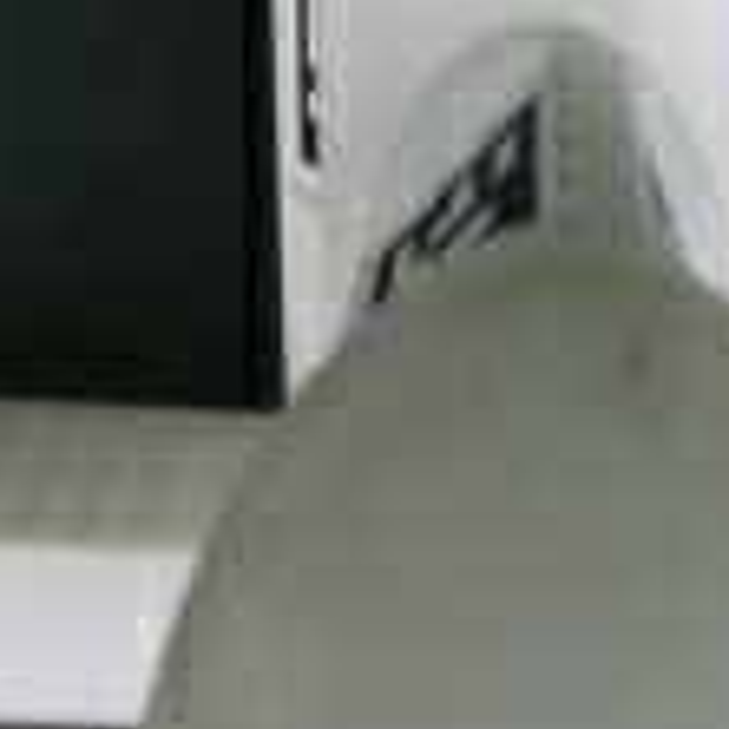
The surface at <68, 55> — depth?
about 19.4 cm

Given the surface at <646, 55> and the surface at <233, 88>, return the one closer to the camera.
the surface at <646, 55>

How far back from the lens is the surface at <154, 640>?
about 18.4 cm

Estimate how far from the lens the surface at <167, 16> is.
about 19.0 cm

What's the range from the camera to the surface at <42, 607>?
about 18.5 cm

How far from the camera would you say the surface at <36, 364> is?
about 20.9 cm

